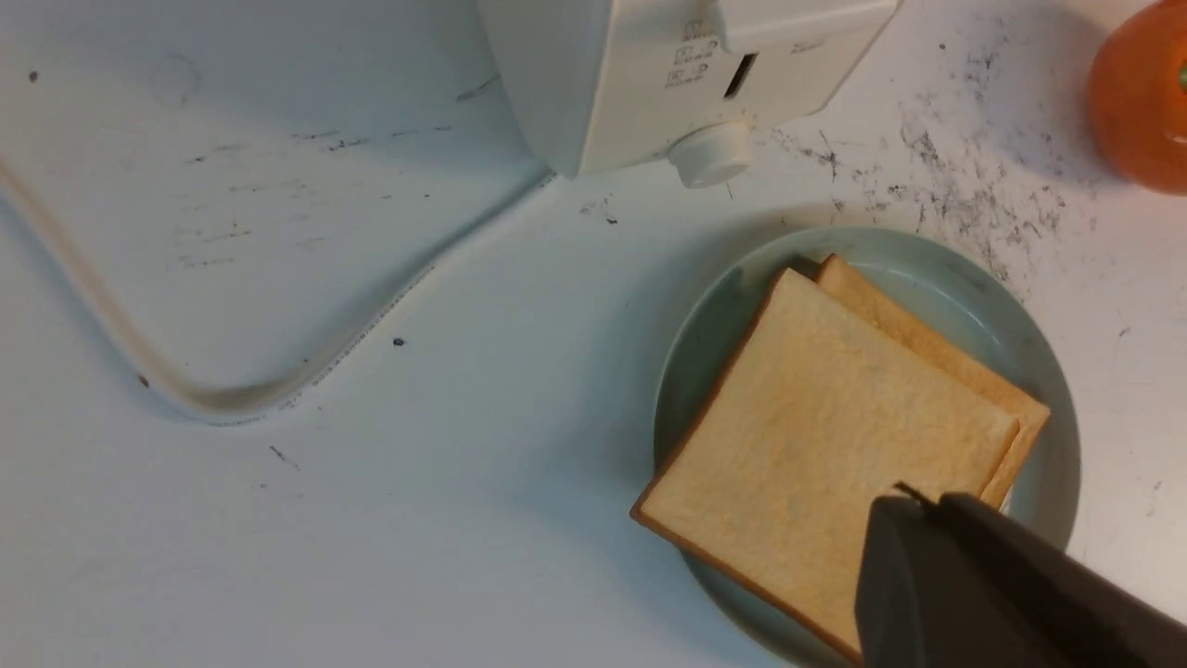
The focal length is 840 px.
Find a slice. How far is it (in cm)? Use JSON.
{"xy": [835, 418], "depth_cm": 32.6}
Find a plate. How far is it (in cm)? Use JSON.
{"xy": [916, 270], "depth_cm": 37.6}
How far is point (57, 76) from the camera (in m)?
0.331
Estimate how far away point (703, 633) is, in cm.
33.8
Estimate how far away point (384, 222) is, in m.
0.343
